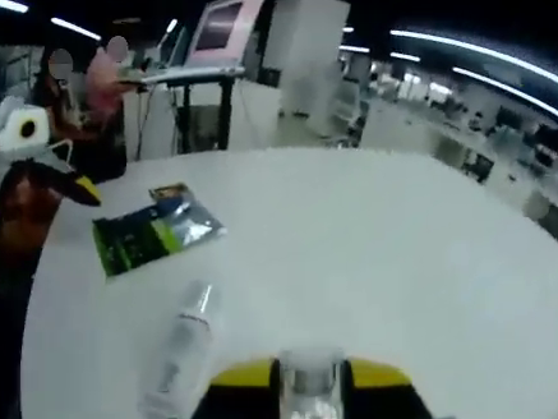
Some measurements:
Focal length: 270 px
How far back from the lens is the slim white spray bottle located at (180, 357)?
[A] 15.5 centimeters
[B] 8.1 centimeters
A
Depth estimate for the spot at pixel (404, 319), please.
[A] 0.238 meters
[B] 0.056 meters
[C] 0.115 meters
A
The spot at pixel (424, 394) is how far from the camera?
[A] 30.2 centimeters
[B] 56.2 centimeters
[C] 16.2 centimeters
C
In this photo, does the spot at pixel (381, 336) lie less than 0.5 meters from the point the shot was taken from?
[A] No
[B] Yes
B
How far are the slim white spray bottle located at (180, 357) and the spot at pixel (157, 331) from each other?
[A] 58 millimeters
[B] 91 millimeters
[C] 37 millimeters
A
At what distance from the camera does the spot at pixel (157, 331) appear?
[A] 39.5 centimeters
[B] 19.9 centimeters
B
